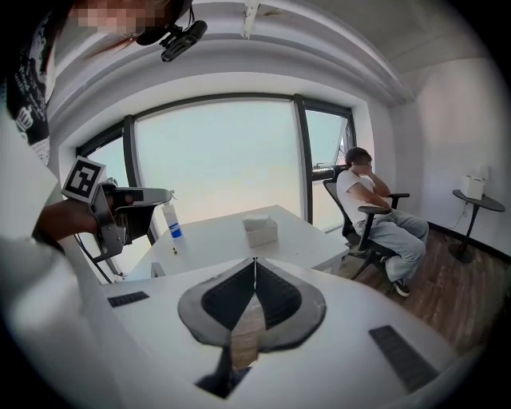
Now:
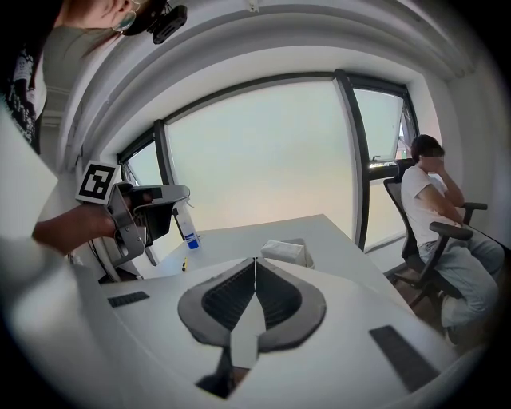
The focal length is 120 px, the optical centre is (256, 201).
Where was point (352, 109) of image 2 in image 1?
[302, 125]
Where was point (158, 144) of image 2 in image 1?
[126, 140]
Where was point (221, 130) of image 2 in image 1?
[192, 133]
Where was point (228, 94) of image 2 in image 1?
[202, 102]
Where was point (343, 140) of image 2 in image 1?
[293, 150]
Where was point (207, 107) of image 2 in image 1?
[180, 110]
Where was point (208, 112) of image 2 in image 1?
[181, 115]
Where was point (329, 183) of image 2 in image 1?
[281, 183]
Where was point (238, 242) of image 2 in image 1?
[216, 227]
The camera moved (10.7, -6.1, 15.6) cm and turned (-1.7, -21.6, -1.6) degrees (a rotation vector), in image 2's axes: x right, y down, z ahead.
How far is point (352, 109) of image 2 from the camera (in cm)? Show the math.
Same point in image 1: (302, 125)
Lens distortion: too large to triangulate
Depth by eye ≈ 62.2 cm
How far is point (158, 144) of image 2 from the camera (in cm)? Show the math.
Same point in image 1: (126, 140)
Lens distortion: too large to triangulate
Depth by eye ≈ 89.1 cm
